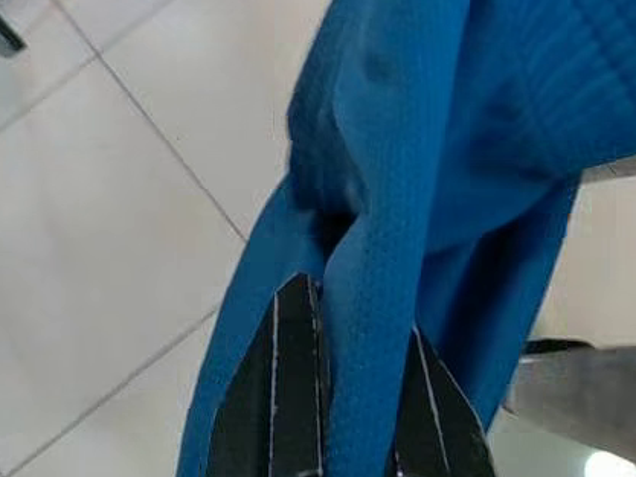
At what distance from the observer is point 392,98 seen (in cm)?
8.0

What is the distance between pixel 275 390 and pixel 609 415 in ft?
1.57

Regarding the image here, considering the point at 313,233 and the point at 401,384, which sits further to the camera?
the point at 313,233

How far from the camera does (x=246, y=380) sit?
7.6cm

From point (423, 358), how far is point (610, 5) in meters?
0.06

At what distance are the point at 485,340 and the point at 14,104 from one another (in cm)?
109.3

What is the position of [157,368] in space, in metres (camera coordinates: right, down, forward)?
(-0.235, 0.189, 0.905)

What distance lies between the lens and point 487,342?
122mm

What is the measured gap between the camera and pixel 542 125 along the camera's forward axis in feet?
0.35

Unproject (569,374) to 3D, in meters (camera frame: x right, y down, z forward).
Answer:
(0.212, 0.114, 0.544)

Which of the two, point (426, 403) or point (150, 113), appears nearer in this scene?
point (426, 403)

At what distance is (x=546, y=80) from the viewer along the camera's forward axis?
0.10m

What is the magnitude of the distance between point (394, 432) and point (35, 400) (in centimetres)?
96.5

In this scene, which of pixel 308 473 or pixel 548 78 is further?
pixel 548 78

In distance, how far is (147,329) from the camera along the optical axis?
36.16 inches

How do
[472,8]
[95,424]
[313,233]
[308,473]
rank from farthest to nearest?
[95,424], [313,233], [472,8], [308,473]

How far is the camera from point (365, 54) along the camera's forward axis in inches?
3.46

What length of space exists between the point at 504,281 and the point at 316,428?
66 millimetres

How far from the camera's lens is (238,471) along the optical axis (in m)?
0.07

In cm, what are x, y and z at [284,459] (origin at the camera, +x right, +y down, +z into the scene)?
(-0.4, 2.3, 6.6)

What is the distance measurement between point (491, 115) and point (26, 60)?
1130 mm

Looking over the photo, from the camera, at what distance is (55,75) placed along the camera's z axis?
40.93 inches

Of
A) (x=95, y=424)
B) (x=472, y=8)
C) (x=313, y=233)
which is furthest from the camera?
(x=95, y=424)
